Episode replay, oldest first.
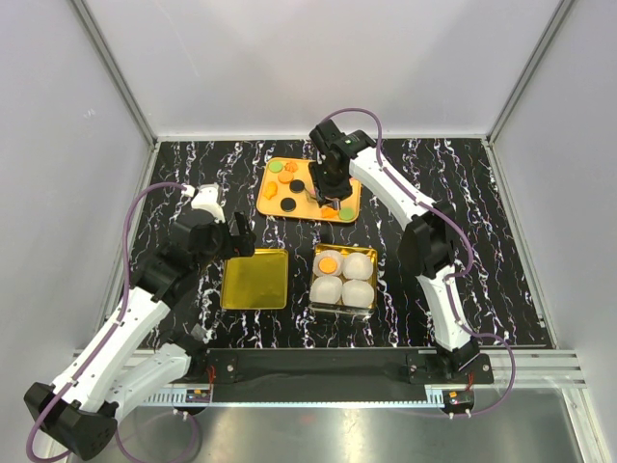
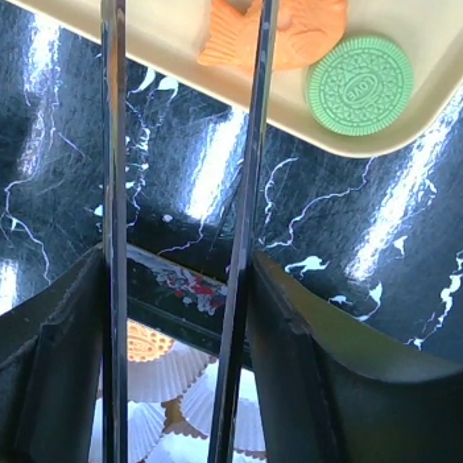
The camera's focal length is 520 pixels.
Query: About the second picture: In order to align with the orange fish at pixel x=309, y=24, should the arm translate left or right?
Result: Right
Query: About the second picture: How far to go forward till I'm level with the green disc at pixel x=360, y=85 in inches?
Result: 3.8 inches
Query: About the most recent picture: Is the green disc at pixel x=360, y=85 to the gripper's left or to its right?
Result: Right
